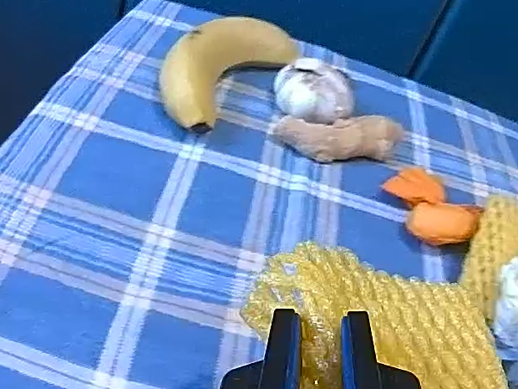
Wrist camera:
If the robot finishes with the yellow banana at (x=222, y=43) and moves on to the garlic bulb at (x=311, y=89), is its sideways motion in the image to the left or right?
Answer:
right
In a copy of this image mirrored top-to-bottom, is the yellow banana at (x=222, y=43) to the right or left of the ginger root at (x=371, y=135)?
Answer:
left
Where should a text box go to avoid covering the ginger root at (x=371, y=135), right or left?
Answer:
left
If you slide a sheet of paper up over the printed photo from its bottom edge, which of the ginger root at (x=371, y=135) or the yellow banana at (x=222, y=43) gets hidden first?
Answer:
the ginger root
Ranked by vertical place in the image, with rank 1 nearest the top edge, which of the ginger root at (x=371, y=135) or the yellow banana at (x=222, y=43) has the lower-numbered rank?
Answer:
the yellow banana
